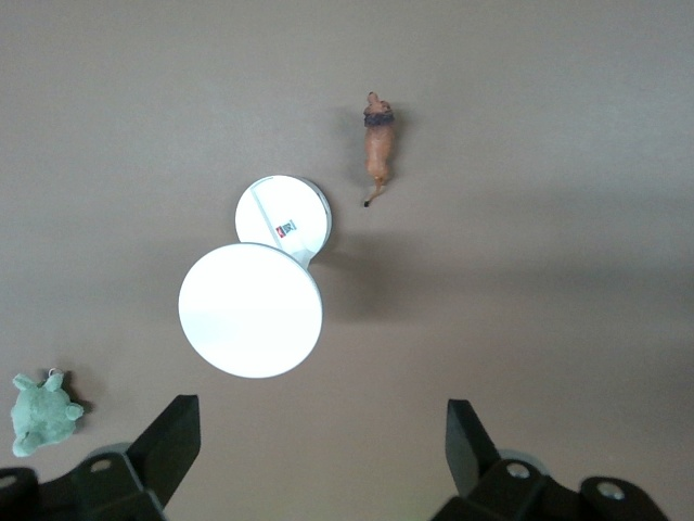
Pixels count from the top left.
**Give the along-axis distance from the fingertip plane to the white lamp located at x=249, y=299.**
17.0 cm from the fingertips.

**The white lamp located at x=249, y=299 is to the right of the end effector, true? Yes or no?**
No

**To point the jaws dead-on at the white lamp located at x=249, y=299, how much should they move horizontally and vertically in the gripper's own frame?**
It's 6.9 cm left and 2.1 cm up in the gripper's frame.

